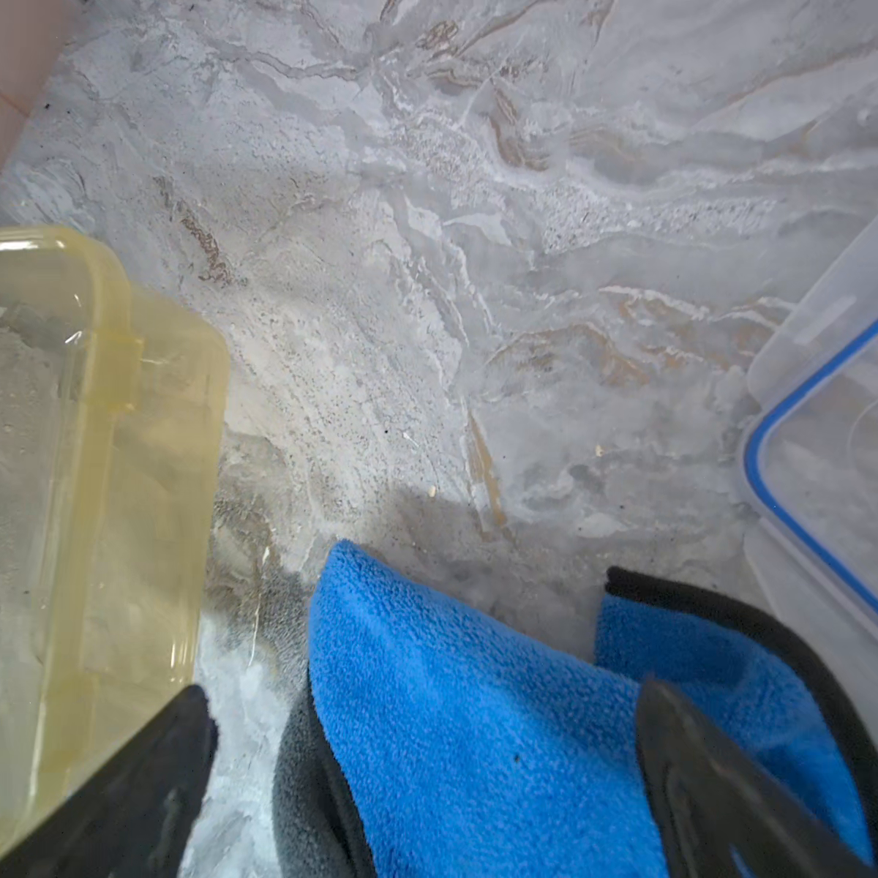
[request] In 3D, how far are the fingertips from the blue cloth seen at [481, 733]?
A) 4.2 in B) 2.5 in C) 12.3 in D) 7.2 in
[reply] B) 2.5 in
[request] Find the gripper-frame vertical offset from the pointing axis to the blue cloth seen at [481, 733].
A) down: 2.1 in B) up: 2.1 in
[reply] A) down: 2.1 in
